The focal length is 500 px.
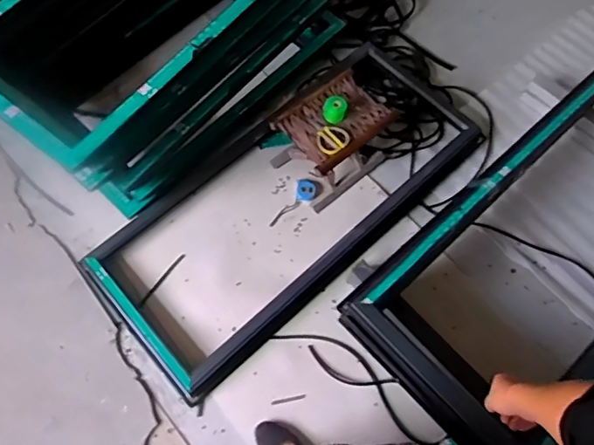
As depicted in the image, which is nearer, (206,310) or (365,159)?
(206,310)

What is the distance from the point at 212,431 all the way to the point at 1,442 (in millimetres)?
593

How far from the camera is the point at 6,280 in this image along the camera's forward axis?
1.59 meters

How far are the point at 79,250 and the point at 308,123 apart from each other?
33.90 inches

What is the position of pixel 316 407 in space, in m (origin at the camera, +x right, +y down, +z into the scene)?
(0.055, 0.531, 1.449)

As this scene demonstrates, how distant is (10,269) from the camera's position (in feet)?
5.28

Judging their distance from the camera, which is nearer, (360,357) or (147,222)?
(360,357)

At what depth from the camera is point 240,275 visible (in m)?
1.62

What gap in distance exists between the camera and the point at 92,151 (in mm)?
1307

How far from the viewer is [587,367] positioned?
1.34 m

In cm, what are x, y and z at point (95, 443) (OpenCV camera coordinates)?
(-56.6, 62.2, 139.7)

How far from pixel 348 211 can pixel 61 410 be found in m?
1.07

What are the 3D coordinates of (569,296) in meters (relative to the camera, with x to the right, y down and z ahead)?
(0.839, 0.227, 1.587)

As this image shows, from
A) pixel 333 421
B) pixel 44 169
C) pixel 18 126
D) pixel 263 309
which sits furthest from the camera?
pixel 44 169

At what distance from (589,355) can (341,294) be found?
0.68 metres

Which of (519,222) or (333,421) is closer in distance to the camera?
(333,421)

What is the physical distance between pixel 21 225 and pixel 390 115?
1.28 meters

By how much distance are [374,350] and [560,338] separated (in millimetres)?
608

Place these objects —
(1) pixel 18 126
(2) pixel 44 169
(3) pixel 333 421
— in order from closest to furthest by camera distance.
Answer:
1. (1) pixel 18 126
2. (3) pixel 333 421
3. (2) pixel 44 169

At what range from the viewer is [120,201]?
5.322 feet

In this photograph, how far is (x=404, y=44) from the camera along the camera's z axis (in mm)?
2092

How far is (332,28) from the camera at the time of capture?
1.98 meters

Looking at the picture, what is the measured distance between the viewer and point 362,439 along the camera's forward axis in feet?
4.62
